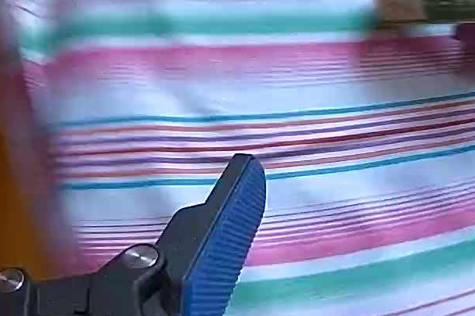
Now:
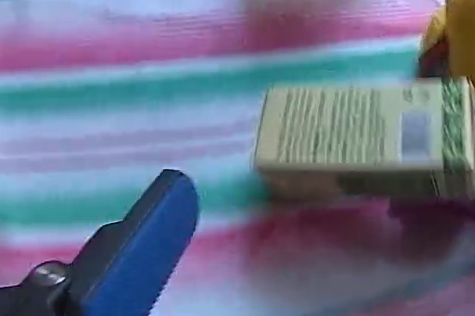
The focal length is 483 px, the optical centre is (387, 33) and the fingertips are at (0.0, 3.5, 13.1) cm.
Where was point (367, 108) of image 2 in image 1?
out of view
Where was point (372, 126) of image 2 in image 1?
out of view
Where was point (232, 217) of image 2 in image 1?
[350, 35]
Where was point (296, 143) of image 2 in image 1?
out of view
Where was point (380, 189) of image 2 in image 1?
[449, 12]
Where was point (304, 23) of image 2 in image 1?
out of view
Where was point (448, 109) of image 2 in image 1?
out of view
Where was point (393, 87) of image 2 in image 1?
out of view
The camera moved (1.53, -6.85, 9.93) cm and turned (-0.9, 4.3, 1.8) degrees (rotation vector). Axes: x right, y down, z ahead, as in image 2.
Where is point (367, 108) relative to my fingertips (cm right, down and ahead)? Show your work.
Match in image 1: out of view, so can't triangulate
Depth: about 15.2 cm
Right of the camera = (x - centre x) * depth / focal length = (367 - 387) * 15.2 / 483 = -0.6 cm
Down from the camera = (y - centre y) * depth / focal length = (108 - 33) * 15.2 / 483 = 2.4 cm
From the fingertips = (right, down, depth) - fingertips = (-0.6, 2.4, 15.2) - (0.0, 3.5, 13.1) = (-0.6, -1.1, 2.1) cm
Between the fingers? no
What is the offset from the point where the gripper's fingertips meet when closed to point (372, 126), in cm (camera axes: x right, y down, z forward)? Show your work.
Match in image 1: out of view, so can't triangulate
Depth: about 14.8 cm
Right of the camera = (x - centre x) * depth / focal length = (372 - 387) * 14.8 / 483 = -0.5 cm
Down from the camera = (y - centre y) * depth / focal length = (126 - 33) * 14.8 / 483 = 2.8 cm
From the fingertips = (right, down, depth) - fingertips = (-0.5, 2.8, 14.8) - (0.0, 3.5, 13.1) = (-0.5, -0.7, 1.7) cm
Between the fingers? no
